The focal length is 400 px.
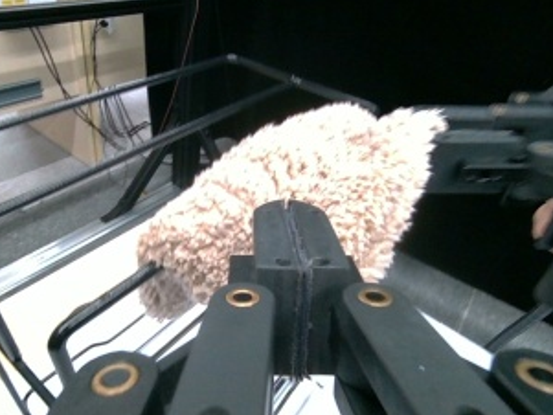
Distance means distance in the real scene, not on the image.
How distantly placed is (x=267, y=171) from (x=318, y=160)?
0.062 ft

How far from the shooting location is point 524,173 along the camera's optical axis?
6.10 inches

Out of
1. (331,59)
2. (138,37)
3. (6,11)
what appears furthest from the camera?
(138,37)

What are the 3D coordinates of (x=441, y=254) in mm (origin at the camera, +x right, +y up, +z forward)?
(519, -148, 1302)

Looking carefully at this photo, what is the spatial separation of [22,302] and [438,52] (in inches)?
41.21

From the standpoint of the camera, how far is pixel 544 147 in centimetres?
15.5

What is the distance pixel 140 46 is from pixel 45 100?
16.80 inches

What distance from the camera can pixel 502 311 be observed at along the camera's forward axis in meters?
1.334

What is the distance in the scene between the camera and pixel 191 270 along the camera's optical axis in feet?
0.403

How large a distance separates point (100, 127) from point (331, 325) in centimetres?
168.1

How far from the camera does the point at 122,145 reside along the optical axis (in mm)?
1739

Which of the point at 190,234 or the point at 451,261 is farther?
the point at 451,261

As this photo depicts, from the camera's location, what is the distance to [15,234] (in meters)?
1.243

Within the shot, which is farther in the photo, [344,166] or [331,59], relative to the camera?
[331,59]

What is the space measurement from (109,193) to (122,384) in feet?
5.151

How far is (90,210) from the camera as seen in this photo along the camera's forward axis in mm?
1399

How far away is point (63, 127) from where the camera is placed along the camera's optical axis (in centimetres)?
159.3

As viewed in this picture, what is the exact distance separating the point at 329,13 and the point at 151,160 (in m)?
0.748

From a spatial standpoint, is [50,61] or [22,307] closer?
[22,307]

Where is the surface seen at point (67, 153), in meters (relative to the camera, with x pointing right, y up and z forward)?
(-0.904, 0.234, 1.650)

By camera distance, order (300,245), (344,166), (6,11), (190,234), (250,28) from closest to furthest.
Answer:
(300,245)
(190,234)
(344,166)
(6,11)
(250,28)

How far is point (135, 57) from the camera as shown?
152.5 cm

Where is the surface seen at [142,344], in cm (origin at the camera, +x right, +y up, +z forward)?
(-13.0, -13.2, 37.3)
